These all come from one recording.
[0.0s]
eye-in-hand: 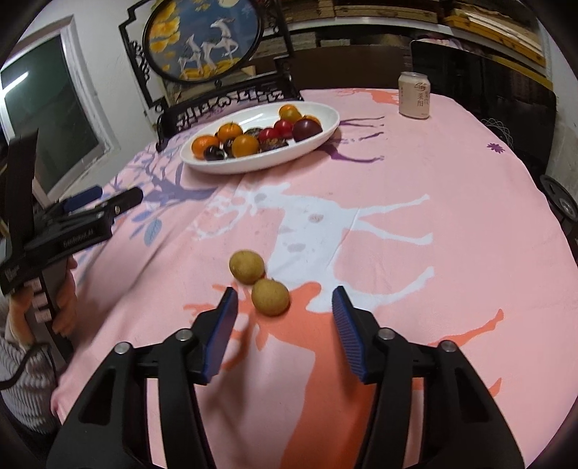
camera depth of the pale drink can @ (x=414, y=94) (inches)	12
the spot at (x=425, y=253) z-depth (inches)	6
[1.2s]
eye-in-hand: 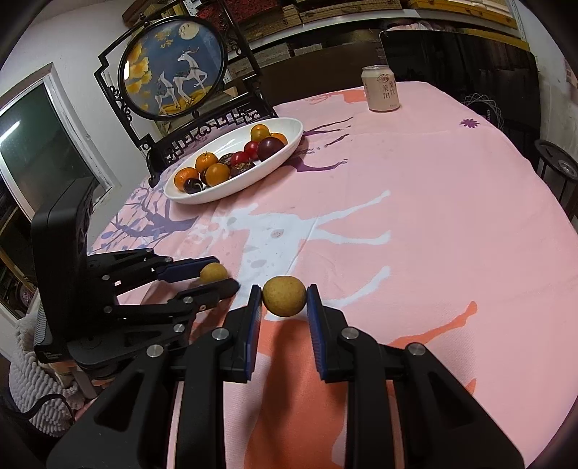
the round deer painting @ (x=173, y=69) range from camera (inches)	16
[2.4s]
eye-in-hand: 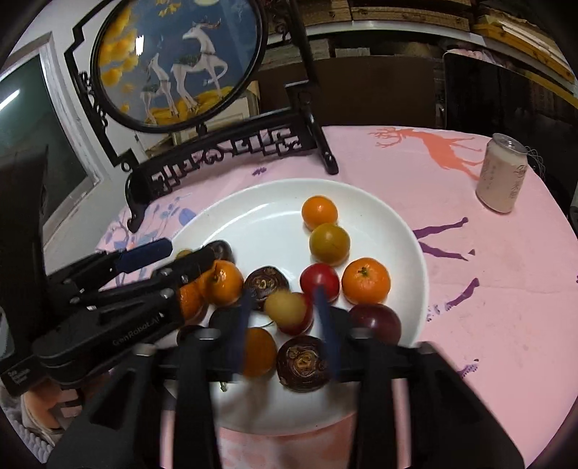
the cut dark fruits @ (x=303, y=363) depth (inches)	5
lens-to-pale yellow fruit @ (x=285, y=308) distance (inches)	6
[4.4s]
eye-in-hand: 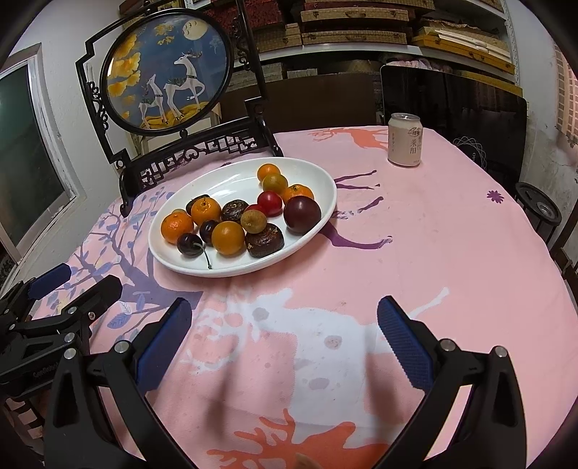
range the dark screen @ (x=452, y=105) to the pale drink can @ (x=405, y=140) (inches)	35
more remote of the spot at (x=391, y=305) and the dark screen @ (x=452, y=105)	dark screen @ (x=452, y=105)
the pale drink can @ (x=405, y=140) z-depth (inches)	12
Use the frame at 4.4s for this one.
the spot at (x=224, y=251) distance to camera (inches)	9
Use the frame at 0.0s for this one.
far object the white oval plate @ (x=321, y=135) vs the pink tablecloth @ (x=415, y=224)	white oval plate
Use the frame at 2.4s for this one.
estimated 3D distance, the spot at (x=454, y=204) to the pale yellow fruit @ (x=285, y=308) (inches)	9
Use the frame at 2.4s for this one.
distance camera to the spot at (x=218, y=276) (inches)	7
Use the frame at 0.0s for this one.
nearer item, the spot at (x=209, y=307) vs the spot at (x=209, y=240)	spot at (x=209, y=307)
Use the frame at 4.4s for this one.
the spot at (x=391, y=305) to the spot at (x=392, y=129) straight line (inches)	13
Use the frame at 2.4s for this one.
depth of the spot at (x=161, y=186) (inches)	15
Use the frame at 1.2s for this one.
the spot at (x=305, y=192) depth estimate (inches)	10
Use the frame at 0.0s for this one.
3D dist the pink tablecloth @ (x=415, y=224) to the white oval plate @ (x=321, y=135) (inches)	6
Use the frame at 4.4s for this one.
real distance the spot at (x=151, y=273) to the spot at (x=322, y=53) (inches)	48
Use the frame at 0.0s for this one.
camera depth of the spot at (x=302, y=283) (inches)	6
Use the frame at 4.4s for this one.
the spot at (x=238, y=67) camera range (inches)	36
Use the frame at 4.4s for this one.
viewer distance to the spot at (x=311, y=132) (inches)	21
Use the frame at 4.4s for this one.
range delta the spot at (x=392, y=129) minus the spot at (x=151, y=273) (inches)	3
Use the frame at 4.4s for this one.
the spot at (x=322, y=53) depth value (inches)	33
